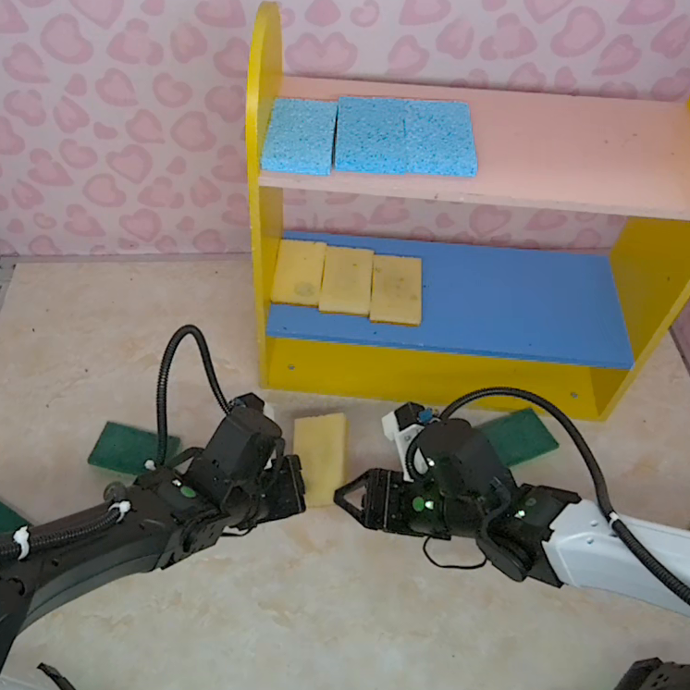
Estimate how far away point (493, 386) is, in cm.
79.5
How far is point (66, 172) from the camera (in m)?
1.13
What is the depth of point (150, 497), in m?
0.62
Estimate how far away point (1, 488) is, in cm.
96.0
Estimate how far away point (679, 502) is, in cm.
93.8
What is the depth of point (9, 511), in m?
0.92
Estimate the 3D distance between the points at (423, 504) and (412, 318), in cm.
28.5
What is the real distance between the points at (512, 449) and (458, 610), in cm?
24.0
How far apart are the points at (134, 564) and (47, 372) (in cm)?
57.6
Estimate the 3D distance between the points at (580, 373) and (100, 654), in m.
0.78
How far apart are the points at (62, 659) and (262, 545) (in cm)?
27.1
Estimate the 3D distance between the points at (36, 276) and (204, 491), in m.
0.69
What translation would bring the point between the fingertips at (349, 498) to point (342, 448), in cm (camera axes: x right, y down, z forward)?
-0.5, -5.5, 3.1
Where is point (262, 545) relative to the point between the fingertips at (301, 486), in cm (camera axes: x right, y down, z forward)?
-5.1, 8.5, 3.0
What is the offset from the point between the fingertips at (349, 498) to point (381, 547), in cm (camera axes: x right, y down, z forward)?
4.8, 7.8, 5.4
